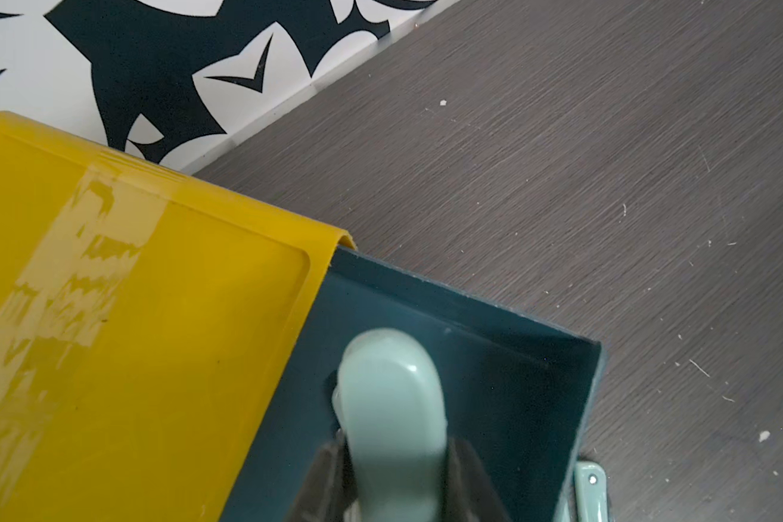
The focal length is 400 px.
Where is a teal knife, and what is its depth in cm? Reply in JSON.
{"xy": [390, 404], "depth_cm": 8.1}
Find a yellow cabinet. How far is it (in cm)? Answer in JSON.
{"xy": [53, 360], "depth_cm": 15.1}
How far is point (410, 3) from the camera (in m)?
0.508
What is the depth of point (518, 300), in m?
0.360
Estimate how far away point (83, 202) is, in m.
0.174
